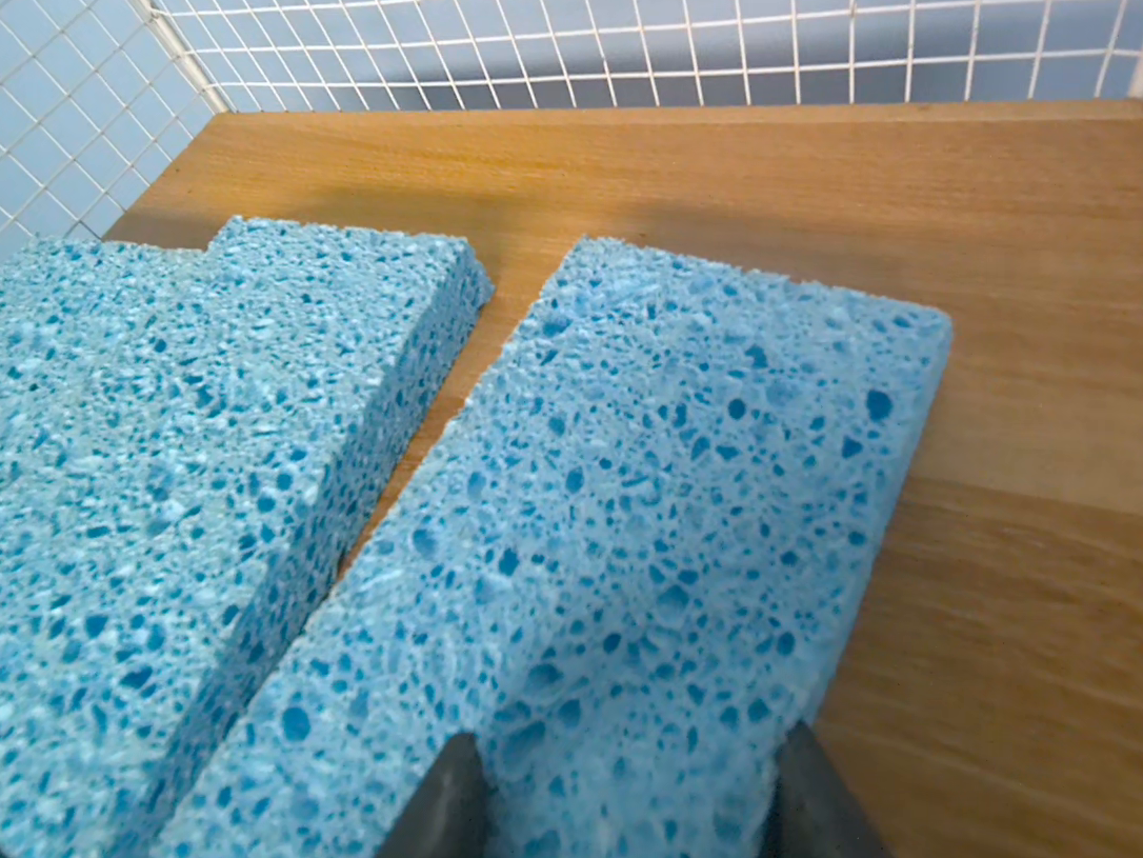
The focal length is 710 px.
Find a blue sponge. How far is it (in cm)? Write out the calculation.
Location: (598, 598)
Edges: (364, 550), (807, 717)
Span in the image = √((807 - 364)² + (717 - 550)²) = 473 px
Real span ≈ 7.1 cm
Distance from the camera = focal length · real span / span in the image = 710 · 7.1 / 473 = 10.7 cm
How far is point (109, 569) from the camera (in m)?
0.129
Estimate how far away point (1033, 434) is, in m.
0.126
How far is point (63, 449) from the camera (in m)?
0.149
